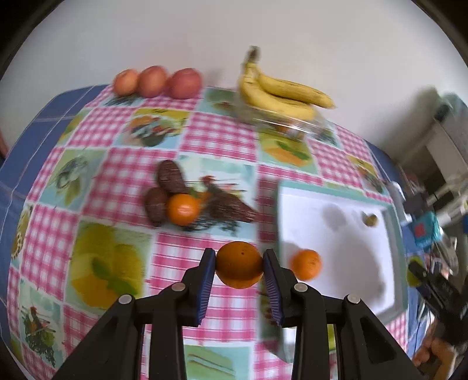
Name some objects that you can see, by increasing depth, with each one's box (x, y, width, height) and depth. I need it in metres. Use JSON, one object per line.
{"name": "white tray", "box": [277, 181, 130, 143], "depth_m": 0.256}
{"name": "yellow banana", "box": [239, 62, 76, 58], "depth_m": 0.259}
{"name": "red apple", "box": [113, 69, 26, 27], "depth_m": 0.275}
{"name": "red apple", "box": [138, 66, 29, 32], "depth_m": 0.282}
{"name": "yellow banana", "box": [257, 68, 78, 40], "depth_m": 0.282}
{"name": "red apple", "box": [167, 68, 35, 31], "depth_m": 0.295}
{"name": "clear plastic container", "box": [234, 91, 95, 50], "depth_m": 0.304}

